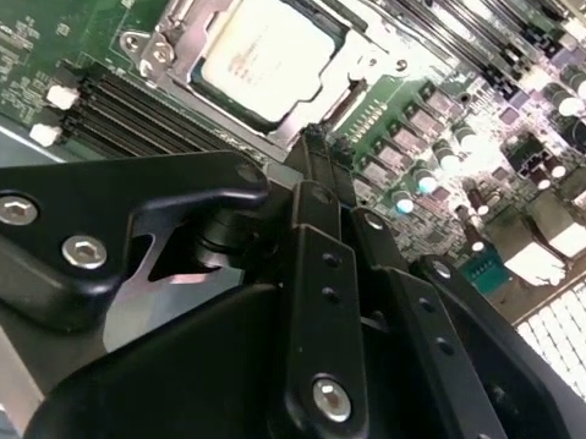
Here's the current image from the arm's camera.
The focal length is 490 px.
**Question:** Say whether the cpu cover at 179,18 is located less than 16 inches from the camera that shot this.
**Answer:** Yes

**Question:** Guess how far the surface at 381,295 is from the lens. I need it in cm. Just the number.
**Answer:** 9.9

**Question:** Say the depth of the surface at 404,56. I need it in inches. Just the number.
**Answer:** 7.6

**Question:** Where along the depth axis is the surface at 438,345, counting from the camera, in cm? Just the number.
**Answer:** 8.4

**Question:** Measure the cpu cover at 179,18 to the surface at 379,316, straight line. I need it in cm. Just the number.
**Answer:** 13.9

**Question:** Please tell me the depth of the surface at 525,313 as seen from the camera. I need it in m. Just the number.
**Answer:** 0.231

